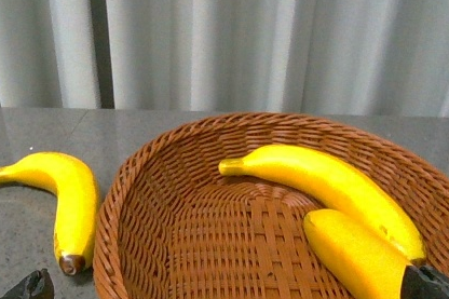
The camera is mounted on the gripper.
<question>From the camera's perspective, if the gripper moves sideways to knock the bright-yellow banana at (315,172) aside, is the gripper side closest to the bright-yellow banana its left or right?</question>
<answer>right</answer>
<question>If you cut the photo in half but wanted to keep the bright-yellow banana, which half would you keep, right or left?</question>
<answer>right</answer>
